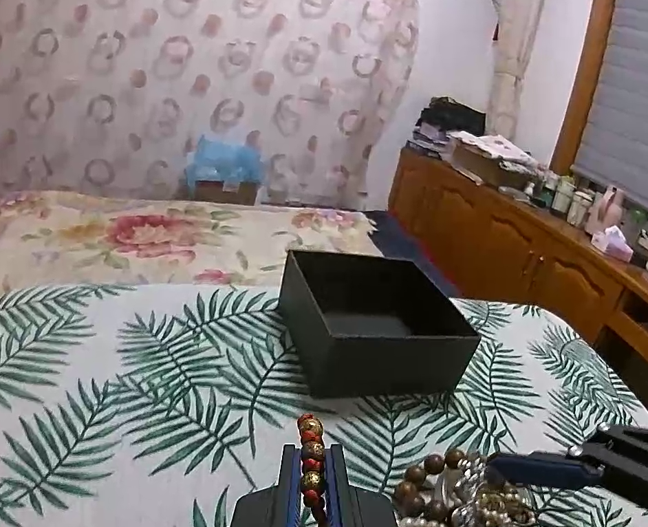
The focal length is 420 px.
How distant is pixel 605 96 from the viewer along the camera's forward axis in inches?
64.16

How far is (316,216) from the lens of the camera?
151.5 cm

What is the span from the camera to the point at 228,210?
1391mm

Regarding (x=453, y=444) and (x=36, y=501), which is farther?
(x=453, y=444)

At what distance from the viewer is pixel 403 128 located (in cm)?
234.0

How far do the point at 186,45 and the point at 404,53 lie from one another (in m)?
1.120

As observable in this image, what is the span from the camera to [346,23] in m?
1.951

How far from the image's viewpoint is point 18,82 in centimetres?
149.3

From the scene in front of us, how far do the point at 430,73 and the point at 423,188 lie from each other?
2.327ft

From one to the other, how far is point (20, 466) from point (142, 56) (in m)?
2.007

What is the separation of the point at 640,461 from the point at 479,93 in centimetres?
253.9

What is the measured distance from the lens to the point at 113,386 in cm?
25.5

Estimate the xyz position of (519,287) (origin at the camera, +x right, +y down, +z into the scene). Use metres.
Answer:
(0.779, 0.070, 1.574)

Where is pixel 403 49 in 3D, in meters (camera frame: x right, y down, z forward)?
(0.427, -1.192, 2.090)

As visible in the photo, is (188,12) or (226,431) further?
(188,12)

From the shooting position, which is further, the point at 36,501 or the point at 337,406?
the point at 337,406

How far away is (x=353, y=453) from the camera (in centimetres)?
25.1

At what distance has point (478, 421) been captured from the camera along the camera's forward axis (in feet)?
0.994

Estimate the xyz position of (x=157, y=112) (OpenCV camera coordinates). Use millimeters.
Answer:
(-784, -766, 1859)

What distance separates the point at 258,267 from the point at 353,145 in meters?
1.360

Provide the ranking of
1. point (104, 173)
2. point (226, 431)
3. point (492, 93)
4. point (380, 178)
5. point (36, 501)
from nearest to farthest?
point (36, 501) → point (226, 431) → point (104, 173) → point (492, 93) → point (380, 178)

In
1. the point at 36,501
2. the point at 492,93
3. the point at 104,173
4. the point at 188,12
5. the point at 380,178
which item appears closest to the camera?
the point at 36,501

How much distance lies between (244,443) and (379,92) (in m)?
2.215
